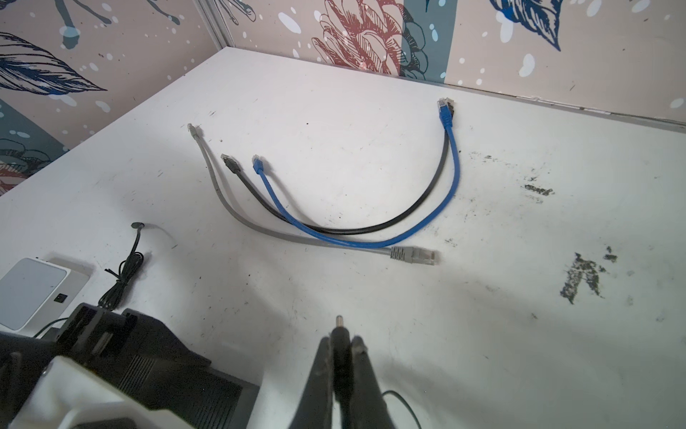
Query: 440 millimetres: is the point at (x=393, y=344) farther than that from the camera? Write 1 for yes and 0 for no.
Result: 0
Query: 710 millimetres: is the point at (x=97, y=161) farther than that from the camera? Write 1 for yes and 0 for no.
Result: 0
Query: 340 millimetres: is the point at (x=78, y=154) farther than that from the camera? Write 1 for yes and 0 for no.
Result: 1
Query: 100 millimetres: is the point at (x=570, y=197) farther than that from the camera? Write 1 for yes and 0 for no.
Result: 1
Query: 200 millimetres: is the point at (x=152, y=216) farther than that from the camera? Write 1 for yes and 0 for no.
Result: 1
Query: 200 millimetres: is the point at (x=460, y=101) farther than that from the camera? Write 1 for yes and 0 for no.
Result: 1
